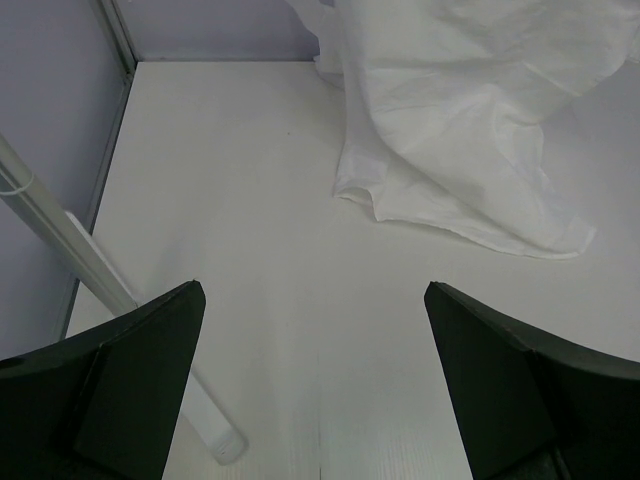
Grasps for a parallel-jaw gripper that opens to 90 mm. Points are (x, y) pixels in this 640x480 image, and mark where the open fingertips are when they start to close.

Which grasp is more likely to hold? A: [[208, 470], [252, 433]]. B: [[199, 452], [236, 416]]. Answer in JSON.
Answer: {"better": "B", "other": "misses"}

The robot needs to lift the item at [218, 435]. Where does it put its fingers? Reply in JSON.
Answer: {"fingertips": [[184, 436], [226, 399]]}

